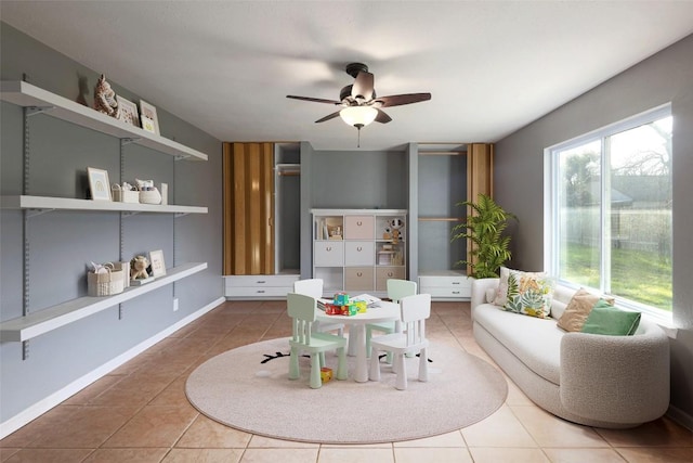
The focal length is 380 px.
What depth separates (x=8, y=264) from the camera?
2.32 metres

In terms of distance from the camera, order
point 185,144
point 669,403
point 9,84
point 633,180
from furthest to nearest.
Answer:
1. point 185,144
2. point 633,180
3. point 669,403
4. point 9,84

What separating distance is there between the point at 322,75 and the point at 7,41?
2.05m

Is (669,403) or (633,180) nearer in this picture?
(669,403)

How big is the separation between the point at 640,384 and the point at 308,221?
455 centimetres

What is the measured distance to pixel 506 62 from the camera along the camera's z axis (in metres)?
2.89

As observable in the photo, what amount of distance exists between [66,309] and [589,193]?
14.9 feet

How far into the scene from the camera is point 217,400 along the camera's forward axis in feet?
9.02

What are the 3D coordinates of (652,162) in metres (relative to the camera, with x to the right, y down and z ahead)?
(2.35, -0.53, 2.93)

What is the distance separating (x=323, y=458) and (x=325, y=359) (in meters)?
1.46

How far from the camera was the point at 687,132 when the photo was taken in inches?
97.8

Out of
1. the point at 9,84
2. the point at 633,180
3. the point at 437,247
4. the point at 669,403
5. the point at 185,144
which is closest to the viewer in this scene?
the point at 9,84

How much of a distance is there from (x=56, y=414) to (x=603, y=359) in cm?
351

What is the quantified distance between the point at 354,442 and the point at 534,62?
2.94 metres

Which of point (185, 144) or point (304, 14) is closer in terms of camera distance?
point (304, 14)

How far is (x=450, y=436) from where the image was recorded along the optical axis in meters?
2.31

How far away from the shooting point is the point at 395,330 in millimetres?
3441

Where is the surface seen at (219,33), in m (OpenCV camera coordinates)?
(-0.82, -1.28, 2.46)

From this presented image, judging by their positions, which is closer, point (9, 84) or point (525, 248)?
point (9, 84)

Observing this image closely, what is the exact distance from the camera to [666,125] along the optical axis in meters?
2.80

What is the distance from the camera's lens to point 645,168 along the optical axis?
2994 millimetres

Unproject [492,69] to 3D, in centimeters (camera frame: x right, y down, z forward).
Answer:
(116, -128, 303)

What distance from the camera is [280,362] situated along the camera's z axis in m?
3.48
